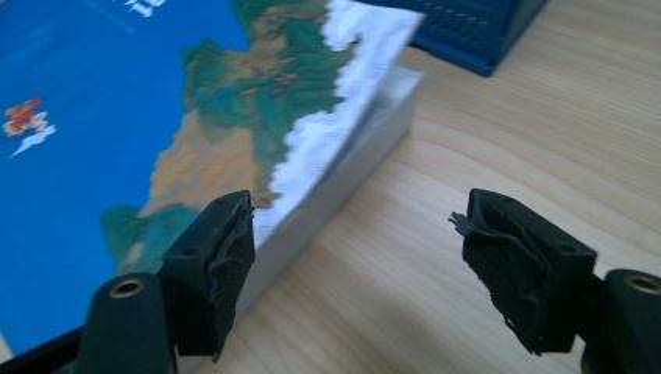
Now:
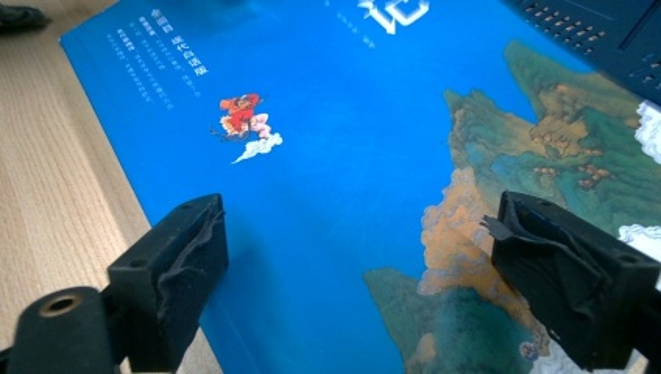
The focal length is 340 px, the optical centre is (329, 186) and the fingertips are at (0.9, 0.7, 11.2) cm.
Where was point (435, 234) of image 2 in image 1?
[163, 171]
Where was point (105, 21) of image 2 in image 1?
out of view
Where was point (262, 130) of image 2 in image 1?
[39, 125]
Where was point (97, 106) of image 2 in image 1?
out of view
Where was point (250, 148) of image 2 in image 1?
[26, 142]
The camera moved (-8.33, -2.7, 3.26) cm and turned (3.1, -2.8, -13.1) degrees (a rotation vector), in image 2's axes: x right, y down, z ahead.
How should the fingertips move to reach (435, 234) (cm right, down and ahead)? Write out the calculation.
Same point in image 1: (163, 171)
Lens distortion: small
With the camera's turn undone = (163, 171) rotated by (-3.1, 2.8, 13.1) degrees = (189, 155)
Disparity in x = 189 - 435 = -246 px
Pixels from centre = 189 - 329 = -140 px
Depth = (focal length · move right - pixels from centre · move ahead) / disparity = (340 · (-8.33) - (-140) · 3.26) / (-246) = (-2832.2 - (-456.4)) / (-246) = -2375.8 / (-246) = 9.7 cm
Right of the camera = (x - centre x) · depth / focal length = (435 - 329) · 9.7 / 340 = 3.0 cm
Down from the camera = (y - centre y) · depth / focal length = (234 - 186) · 9.7 / 340 = 1.4 cm
From the fingertips = (right, down, depth) - fingertips = (3.0, 1.4, 9.7) - (0.9, 0.7, 11.2) = (2.1, 0.7, -1.5) cm
Would the fingertips close on that exact spot? maybe
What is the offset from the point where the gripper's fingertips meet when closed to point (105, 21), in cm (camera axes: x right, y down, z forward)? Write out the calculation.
Same point in image 1: out of view, so can't triangulate
Estimated depth ≈ 16.4 cm
Right of the camera ≈ -11.0 cm
Down from the camera ≈ -8.1 cm
From the fingertips = (right, down, depth) - fingertips = (-11.0, -8.1, 16.4) - (0.9, 0.7, 11.2) = (-11.9, -8.8, 5.2) cm
Would the fingertips close on that exact spot? no
